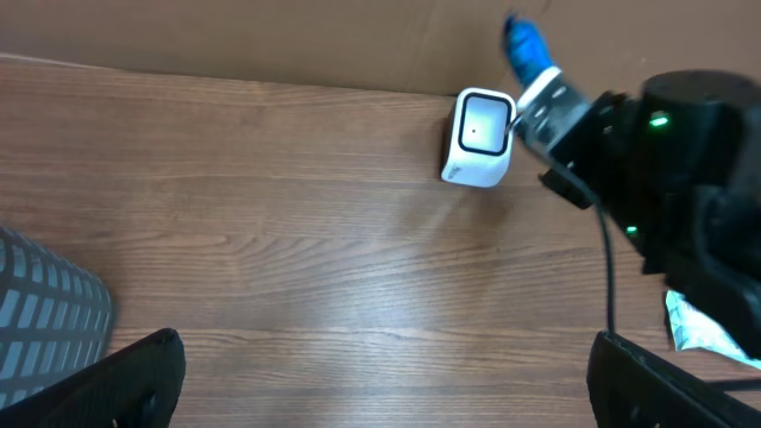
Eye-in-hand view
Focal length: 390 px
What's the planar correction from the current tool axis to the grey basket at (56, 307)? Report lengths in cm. left: 28.4, down: 14.6
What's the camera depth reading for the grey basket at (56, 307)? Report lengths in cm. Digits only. 33.2
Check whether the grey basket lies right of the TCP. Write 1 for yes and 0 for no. 0
